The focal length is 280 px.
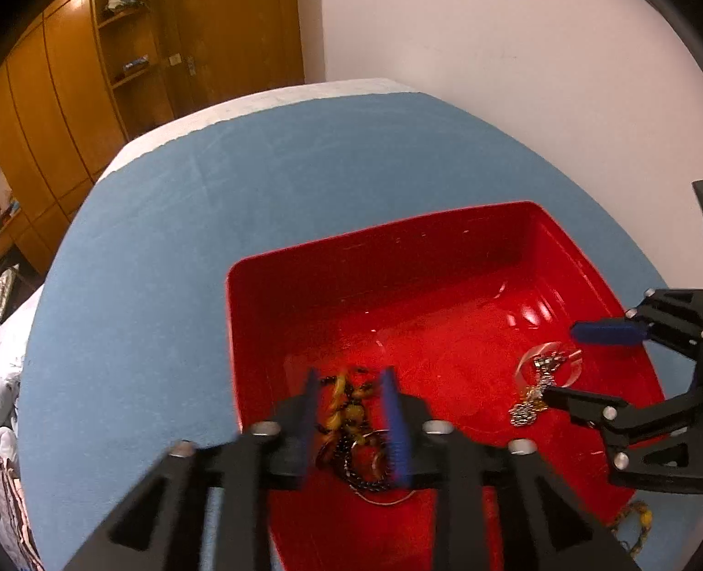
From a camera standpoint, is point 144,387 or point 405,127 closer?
point 144,387

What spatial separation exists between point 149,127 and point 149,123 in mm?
30

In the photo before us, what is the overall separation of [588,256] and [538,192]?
0.13 metres

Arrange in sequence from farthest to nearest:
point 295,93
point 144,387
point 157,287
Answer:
point 295,93, point 157,287, point 144,387

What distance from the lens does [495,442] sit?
151 mm

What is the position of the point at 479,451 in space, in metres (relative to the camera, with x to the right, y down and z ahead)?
(0.034, 0.044, 0.060)

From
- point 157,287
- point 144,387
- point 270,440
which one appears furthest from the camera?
point 157,287

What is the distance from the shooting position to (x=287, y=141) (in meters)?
0.43

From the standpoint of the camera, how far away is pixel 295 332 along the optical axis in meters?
0.21

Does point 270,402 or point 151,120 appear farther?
point 151,120

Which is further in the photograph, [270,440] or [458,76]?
[458,76]

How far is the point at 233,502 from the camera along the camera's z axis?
41mm

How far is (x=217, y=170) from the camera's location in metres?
0.38

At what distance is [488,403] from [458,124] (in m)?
0.56

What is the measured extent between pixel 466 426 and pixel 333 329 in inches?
4.73

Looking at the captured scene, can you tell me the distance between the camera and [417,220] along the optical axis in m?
0.18

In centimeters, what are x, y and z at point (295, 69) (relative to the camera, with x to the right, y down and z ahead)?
(-45.7, -180.0, 178.8)

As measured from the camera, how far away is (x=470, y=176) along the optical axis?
352 mm

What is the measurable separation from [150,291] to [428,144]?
17.78 inches

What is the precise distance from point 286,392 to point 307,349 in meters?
0.04

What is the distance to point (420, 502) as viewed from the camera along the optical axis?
131 mm

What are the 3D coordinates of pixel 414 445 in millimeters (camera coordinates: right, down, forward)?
(18, 44, 67)

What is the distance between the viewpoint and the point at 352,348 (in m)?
0.20
